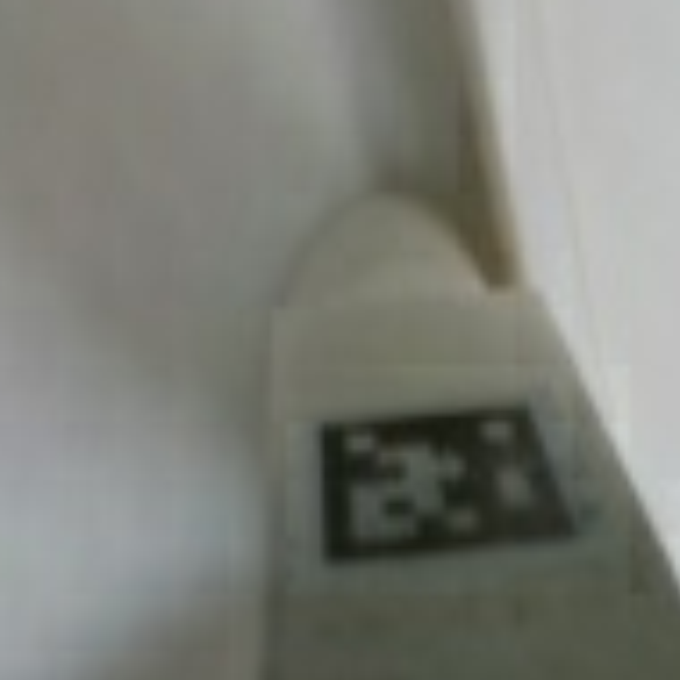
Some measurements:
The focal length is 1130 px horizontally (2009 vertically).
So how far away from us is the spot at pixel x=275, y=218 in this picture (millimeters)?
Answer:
162 mm.
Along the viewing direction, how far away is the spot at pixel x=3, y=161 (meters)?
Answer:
0.159 m.
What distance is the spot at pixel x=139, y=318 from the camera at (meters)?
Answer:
0.163 m.
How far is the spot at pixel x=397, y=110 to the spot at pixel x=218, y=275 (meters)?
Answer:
0.029 m.
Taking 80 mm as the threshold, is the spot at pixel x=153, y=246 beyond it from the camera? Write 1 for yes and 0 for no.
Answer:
1
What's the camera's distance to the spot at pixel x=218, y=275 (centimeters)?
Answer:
16.3 cm.
